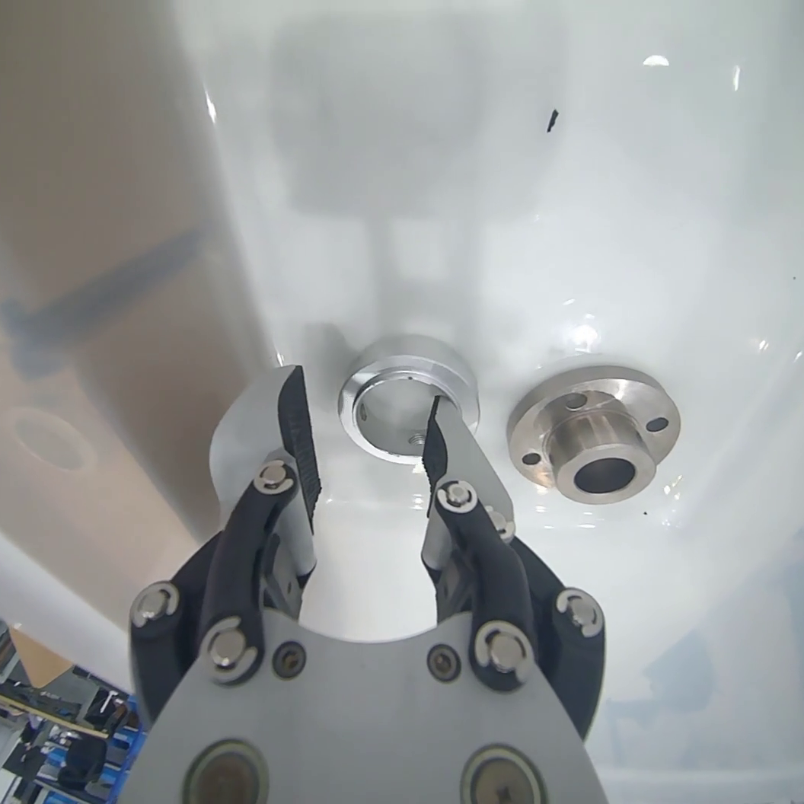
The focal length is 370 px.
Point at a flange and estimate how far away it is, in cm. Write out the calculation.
Position in the image: (593, 431)
Endpoints: (564, 494), (620, 367)
Span in the image = √((620 - 564)² + (494 - 367)²) = 139 px
Physical span ≈ 4.6 cm
Depth = focal length · physical span / span in the image = 370 · 4.6 / 139 = 12.2 cm
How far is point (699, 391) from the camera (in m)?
0.12
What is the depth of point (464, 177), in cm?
9.1
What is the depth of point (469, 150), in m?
0.09
